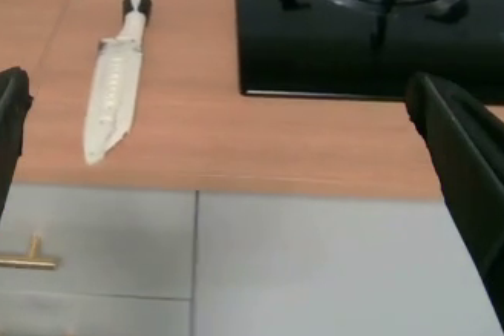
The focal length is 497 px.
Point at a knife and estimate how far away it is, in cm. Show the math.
Pixel: (115, 72)
Edges: (95, 67), (140, 75)
Size in the image = √((140 − 95)² + (75 − 67)²) = 46 px
Actual size ≈ 4.4 cm
Distance from the camera = focal length × actual size / size in the image = 497 × 4.4 / 46 = 47.5 cm
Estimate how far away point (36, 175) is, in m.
0.409
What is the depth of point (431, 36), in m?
0.548
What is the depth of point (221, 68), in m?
0.497
